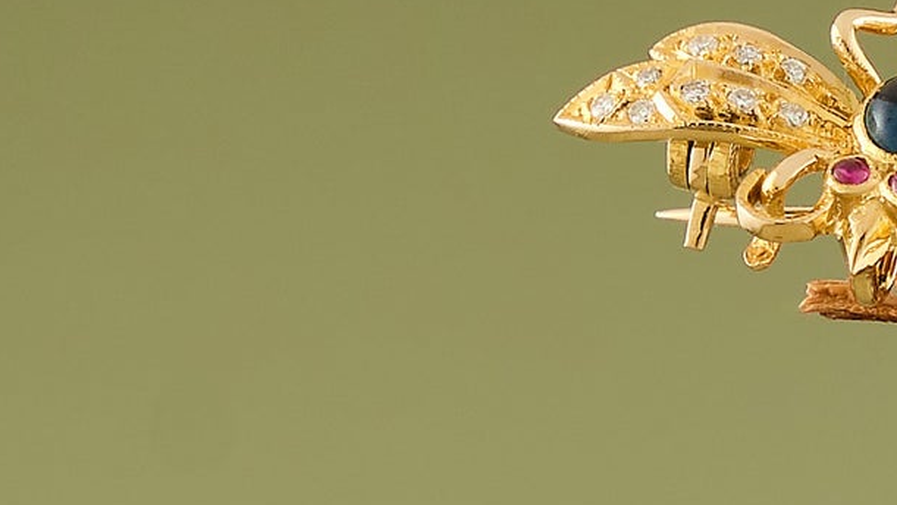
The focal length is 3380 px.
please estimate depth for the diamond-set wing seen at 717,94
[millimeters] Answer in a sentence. From the lens, the diamond-set wing seen at 717,94 is about 168 mm away.
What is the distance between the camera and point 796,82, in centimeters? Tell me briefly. Point 796,82 lies at roughly 17.1 cm from the camera.
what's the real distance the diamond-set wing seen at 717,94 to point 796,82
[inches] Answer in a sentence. In the real scene, the diamond-set wing seen at 717,94 and point 796,82 are separated by 0.2 in, point to point.
